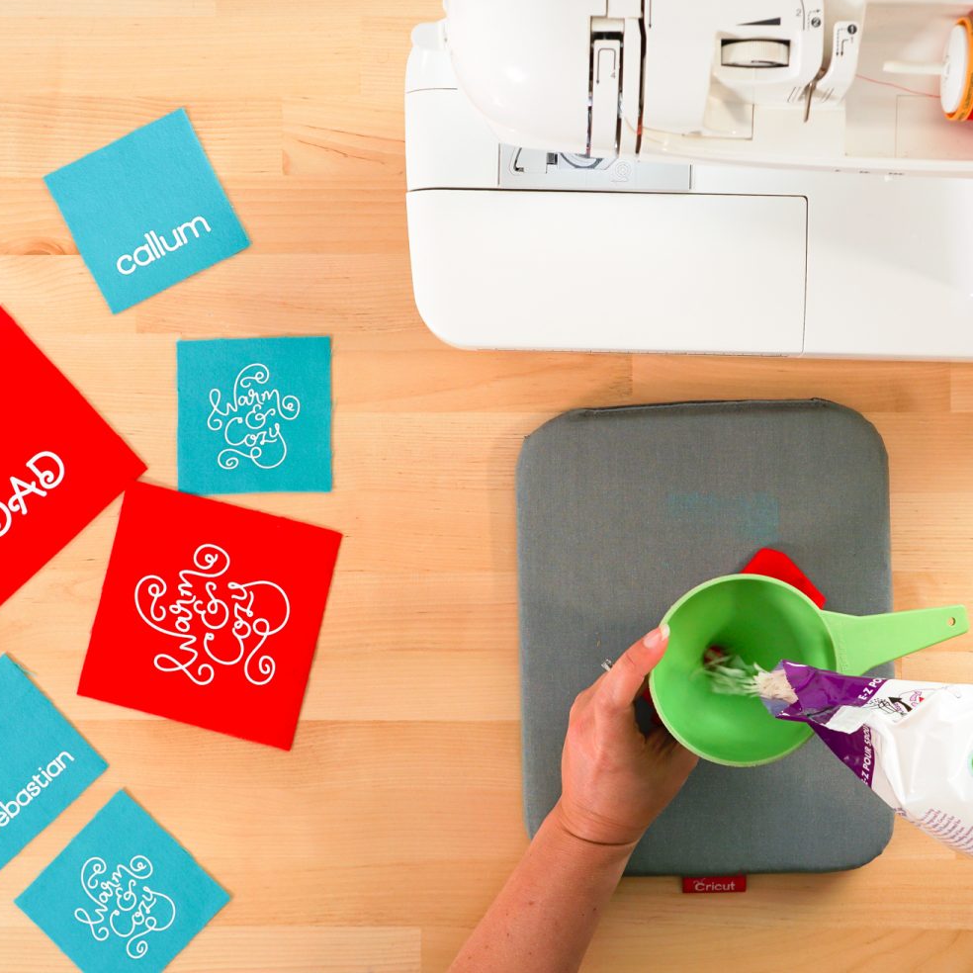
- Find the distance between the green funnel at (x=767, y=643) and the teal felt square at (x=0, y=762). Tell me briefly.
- About 64.8 cm.
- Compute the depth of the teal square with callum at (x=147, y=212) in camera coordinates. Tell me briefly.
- Approximately 109.6 cm.
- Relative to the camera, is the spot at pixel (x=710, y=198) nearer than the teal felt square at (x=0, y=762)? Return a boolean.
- true
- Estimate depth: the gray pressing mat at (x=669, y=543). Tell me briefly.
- The camera is 104.9 cm from the gray pressing mat at (x=669, y=543).
